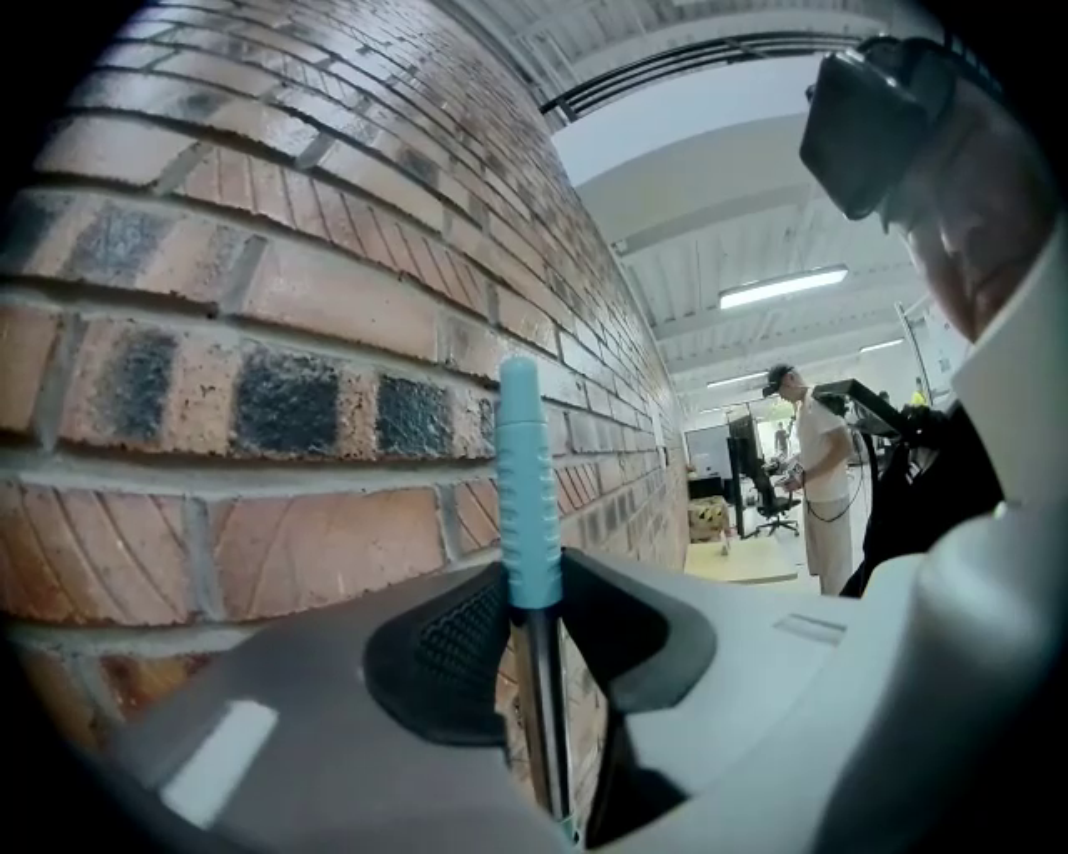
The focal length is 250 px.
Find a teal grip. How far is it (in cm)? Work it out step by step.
Location: (524, 487)
Opposite edges: (497, 485), (552, 481)
Size in pixels = sqrt((552 - 497)^2 + (485 - 481)^2) = 55 px
True size: about 2.0 cm
Depth = focal length * true size / size in pixels = 250 * 2.0 / 55 = 9.1 cm
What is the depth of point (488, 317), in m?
0.212
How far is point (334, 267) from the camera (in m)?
0.104
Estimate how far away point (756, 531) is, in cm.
227.3
